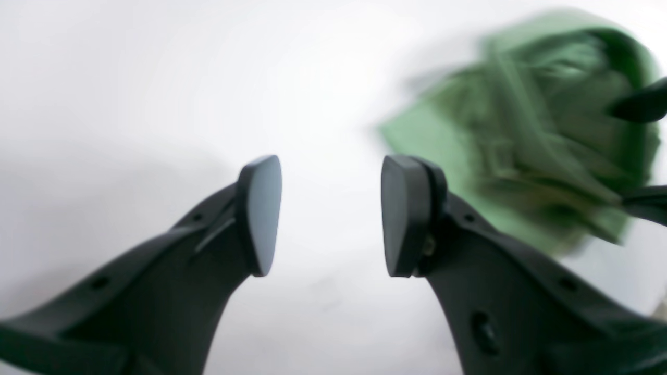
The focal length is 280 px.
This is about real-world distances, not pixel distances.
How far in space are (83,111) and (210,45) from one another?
0.110 meters

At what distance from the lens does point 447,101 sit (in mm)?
267

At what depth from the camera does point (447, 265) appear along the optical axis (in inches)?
3.26

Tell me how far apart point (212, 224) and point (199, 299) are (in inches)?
0.77

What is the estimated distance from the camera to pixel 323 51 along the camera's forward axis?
257mm

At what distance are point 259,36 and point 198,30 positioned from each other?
51 mm

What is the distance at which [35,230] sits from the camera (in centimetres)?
19.3

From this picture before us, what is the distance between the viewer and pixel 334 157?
24.0cm

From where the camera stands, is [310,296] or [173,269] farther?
[310,296]

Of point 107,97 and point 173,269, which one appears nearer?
point 173,269

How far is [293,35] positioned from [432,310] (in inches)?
10.49

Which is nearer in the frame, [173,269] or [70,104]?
[173,269]

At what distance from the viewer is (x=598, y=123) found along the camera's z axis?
0.815ft

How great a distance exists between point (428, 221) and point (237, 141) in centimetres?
18.8

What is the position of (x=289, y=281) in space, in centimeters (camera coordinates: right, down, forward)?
(-3.7, 6.8, 21.3)

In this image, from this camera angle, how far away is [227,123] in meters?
0.230

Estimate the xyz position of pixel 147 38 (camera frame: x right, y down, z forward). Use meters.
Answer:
(-0.159, -0.126, 0.233)

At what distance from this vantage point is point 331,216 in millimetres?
229

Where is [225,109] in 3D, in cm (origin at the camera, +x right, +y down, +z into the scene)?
(-9.3, -6.7, 23.2)

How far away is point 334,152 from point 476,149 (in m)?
0.133

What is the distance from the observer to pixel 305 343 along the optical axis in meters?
0.205
